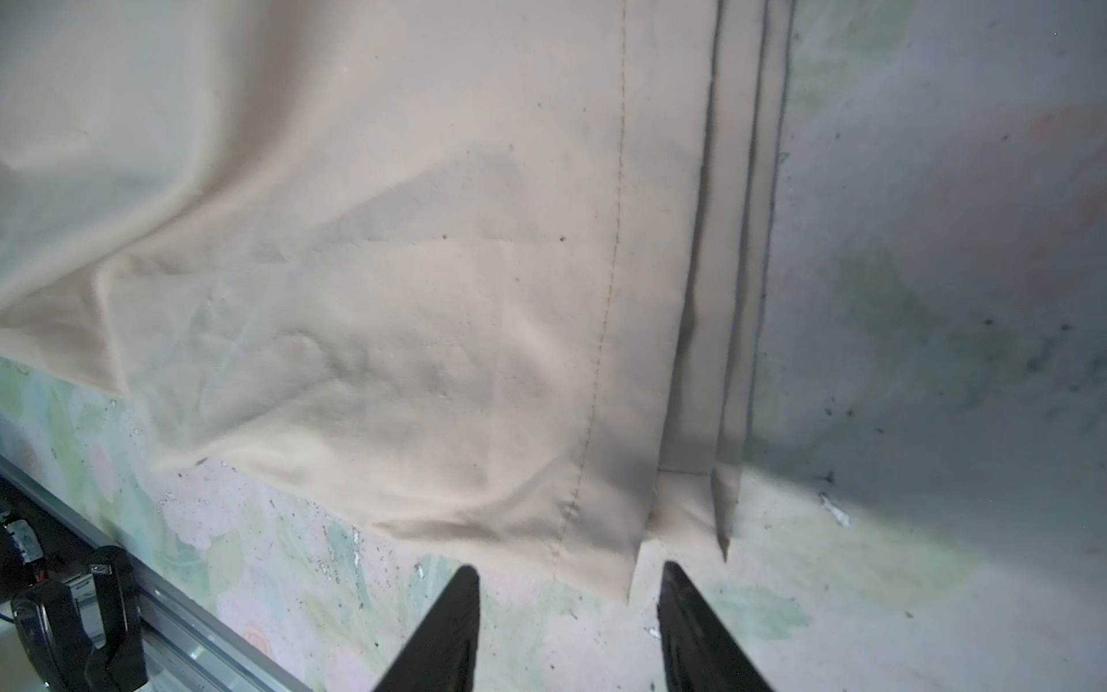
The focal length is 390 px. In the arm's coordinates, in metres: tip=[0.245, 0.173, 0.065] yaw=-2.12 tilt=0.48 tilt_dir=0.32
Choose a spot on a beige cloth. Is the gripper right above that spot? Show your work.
Beige cloth: at (347, 217)
Spot straight below the gripper: (602, 500)
Gap right in the picture ≈ -0.095 m
Gap up in the picture ≈ 0.091 m
Picture right, in the arm's axes = (cos(yaw), sin(yaw)) = (cos(-2.12), sin(-2.12)) = (-0.522, -0.853)
Picture up, in the arm's axes = (-sin(yaw), cos(yaw)) = (0.853, -0.522)
Move = gap right * picture right + gap up * picture up = -0.095 * (-0.522, -0.853) + 0.091 * (0.853, -0.522) = (0.127, 0.034) m
Goal = tip + move = (0.245, 0.173) + (0.127, 0.034) = (0.372, 0.207) m
Length of the move = sqrt(0.127^2 + 0.034^2) = 0.131 m
Lined up (within 0.02 m)? 0.131 >= 0.02, so no
